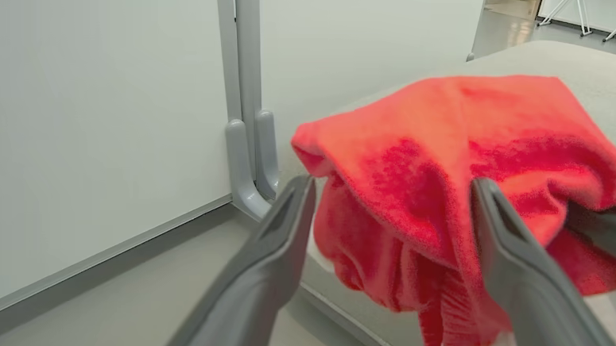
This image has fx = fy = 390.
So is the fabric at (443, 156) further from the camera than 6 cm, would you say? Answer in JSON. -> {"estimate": true}
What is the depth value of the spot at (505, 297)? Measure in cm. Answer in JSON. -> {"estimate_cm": 7.7}
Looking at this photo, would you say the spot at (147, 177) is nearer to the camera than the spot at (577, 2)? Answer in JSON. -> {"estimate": true}
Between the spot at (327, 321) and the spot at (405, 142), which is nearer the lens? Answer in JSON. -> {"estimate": "spot at (405, 142)"}
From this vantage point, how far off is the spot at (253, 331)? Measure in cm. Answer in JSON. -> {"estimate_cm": 7.4}
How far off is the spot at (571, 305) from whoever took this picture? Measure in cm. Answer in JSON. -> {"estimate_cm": 6.1}
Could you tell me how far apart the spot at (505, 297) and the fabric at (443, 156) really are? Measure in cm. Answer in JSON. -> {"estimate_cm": 4.0}
